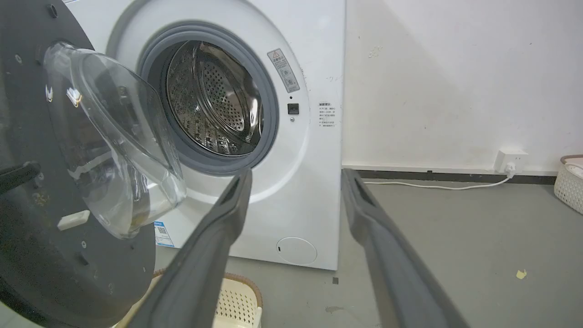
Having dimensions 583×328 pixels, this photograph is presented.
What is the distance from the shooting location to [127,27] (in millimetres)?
452

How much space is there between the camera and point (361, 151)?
100.9 cm

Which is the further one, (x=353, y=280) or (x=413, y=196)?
(x=413, y=196)

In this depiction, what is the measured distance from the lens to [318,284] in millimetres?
622

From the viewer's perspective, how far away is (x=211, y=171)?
0.572 metres

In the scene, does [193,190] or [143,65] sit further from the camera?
[193,190]

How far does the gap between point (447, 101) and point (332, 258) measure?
73.3 centimetres

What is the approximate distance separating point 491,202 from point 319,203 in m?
0.781

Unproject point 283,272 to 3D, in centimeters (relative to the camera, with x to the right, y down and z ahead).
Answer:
(-2.2, 33.0, 66.2)

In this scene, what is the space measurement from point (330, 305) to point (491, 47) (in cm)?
97.3

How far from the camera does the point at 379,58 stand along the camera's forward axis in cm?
82.5

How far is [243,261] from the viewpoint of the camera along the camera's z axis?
70.6 centimetres

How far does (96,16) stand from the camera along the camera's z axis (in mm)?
441

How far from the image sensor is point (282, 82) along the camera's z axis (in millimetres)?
428

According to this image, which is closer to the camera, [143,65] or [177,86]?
[143,65]

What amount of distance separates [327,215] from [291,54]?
1.167 ft

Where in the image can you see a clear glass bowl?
(114,150)

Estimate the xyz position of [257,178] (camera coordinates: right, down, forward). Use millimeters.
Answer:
(-81, 41, 545)
